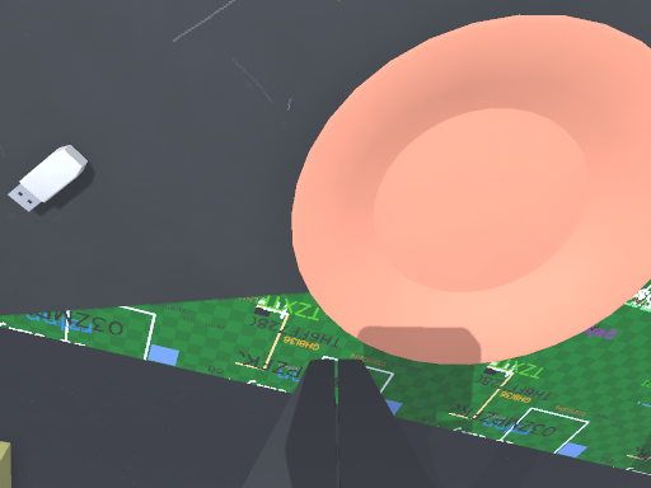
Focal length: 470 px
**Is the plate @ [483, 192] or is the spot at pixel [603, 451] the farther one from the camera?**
spot at pixel [603, 451]

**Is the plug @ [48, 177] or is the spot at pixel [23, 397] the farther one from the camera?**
spot at pixel [23, 397]

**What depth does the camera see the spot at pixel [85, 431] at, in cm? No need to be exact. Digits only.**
135

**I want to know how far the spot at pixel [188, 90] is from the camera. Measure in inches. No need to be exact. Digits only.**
8

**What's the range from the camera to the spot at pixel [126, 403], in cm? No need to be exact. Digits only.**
128

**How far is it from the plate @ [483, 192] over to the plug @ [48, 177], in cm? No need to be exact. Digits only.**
21

